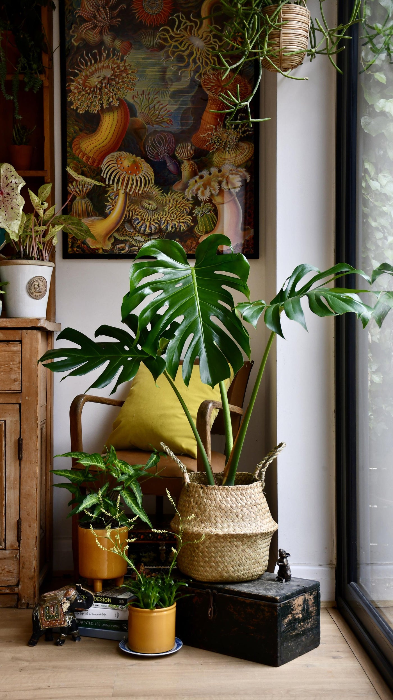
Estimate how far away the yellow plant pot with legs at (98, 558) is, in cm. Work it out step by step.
Edge pixels: (100, 529), (100, 591)
Actual size ≈ 20.0 cm
Size in the image = 591 - 529 = 62 px
Focal length ≈ 580 px
Distance = focal length × actual size / size in the image = 580 × 20.0 / 62 = 187.1 cm
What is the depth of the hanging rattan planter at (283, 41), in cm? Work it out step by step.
Edge pixels: (285, 3), (285, 71)
Actual size ≈ 22.1 cm
Size in the image = 71 - 3 = 68 px
Distance = focal length × actual size / size in the image = 580 × 22.1 / 68 = 188.5 cm
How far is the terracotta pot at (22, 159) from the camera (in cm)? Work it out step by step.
Edge pixels: (21, 144), (21, 170)
Actual size ≈ 11.1 cm
Size in the image = 170 - 144 = 26 px
Distance = focal length × actual size / size in the image = 580 × 11.1 / 26 = 247.6 cm
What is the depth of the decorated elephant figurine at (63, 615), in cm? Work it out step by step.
Edge pixels: (34, 607), (90, 606)
Actual size ≈ 17.1 cm
Size in the image = √((90 - 34)² + (607 - 606)²) = 56 px
Distance = focal length × actual size / size in the image = 580 × 17.1 / 56 = 177.1 cm
